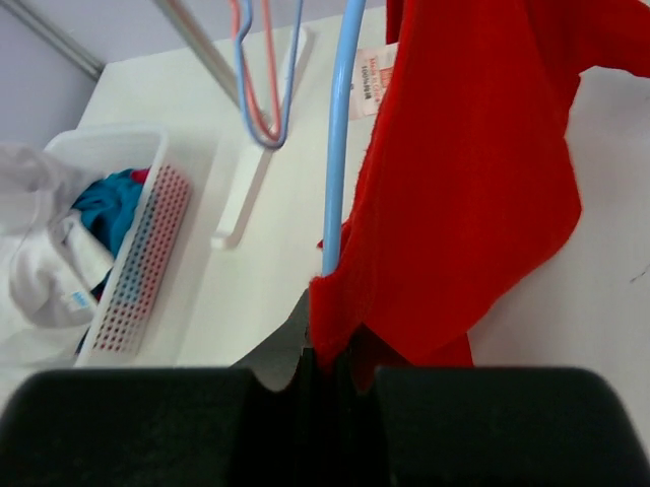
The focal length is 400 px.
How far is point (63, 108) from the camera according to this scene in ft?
2.697

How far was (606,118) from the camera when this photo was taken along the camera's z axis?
0.416 metres

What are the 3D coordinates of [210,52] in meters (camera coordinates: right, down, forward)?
(-0.131, -0.217, 0.438)

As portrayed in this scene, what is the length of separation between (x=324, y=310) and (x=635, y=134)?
0.457 m

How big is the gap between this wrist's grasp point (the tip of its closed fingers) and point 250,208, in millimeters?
419

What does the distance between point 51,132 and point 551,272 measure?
92.8 centimetres

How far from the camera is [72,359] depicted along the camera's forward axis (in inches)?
20.55

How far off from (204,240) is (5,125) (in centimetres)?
50.8

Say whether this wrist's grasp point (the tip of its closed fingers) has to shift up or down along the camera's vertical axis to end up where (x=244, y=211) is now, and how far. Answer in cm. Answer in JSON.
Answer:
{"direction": "up", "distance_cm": 6.9}

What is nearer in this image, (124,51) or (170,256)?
(170,256)

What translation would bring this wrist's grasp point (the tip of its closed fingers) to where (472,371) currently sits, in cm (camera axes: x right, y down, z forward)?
(1.4, -0.9, -11.5)

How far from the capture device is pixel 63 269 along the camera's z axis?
19.62 inches

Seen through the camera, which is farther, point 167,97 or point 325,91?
point 167,97

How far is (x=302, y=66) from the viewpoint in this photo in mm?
610

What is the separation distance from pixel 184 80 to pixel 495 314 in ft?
2.158

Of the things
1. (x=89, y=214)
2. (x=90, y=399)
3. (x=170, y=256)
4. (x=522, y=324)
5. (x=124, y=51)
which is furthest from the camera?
(x=124, y=51)

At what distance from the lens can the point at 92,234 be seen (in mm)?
497

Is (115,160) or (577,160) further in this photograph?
(115,160)

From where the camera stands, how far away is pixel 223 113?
25.50 inches

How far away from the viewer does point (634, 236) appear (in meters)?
0.367

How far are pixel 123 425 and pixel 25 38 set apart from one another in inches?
39.58

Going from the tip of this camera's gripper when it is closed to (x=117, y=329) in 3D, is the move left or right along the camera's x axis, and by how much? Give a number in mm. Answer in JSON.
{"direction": "left", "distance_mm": 257}

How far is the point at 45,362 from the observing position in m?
0.520

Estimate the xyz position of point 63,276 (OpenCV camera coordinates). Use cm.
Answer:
(-34.1, 3.7, 50.6)

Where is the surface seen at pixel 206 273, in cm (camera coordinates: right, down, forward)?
(-16.6, 3.5, 54.0)

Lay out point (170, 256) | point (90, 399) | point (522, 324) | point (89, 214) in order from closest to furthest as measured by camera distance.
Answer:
point (90, 399) < point (522, 324) < point (89, 214) < point (170, 256)

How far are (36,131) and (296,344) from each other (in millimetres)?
927
